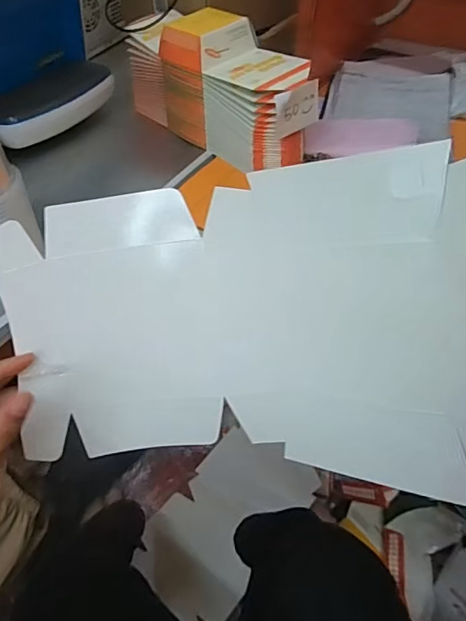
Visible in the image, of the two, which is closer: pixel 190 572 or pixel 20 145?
pixel 20 145

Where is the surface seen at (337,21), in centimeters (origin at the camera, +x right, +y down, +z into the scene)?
(19.2, -53.7, 86.5)

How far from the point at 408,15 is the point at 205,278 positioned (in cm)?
99.4

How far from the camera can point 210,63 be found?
65.9 cm

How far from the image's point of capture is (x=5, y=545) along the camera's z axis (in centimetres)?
69.8

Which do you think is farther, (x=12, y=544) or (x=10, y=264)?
(x=12, y=544)

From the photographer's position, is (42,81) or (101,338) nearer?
(101,338)

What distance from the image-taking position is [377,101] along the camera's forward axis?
0.862 m

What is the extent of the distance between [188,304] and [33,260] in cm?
10.7

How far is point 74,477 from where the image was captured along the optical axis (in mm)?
852

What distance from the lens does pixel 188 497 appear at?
0.895 m

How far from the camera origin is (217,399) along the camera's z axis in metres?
0.340

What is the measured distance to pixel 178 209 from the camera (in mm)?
306

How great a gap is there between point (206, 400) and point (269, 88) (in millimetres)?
438

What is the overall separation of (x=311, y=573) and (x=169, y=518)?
43.4 centimetres

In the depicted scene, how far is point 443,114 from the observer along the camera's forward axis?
82.4 cm

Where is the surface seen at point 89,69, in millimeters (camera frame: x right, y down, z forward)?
(-263, -441, 816)

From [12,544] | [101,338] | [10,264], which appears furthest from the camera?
[12,544]

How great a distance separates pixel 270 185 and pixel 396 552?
844mm

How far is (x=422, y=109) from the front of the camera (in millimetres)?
840

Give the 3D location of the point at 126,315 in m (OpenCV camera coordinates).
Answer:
(-0.075, 0.002, 0.332)

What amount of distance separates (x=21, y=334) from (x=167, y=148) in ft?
2.115

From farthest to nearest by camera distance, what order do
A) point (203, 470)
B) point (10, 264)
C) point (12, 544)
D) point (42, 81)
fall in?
point (203, 470) > point (42, 81) > point (12, 544) > point (10, 264)
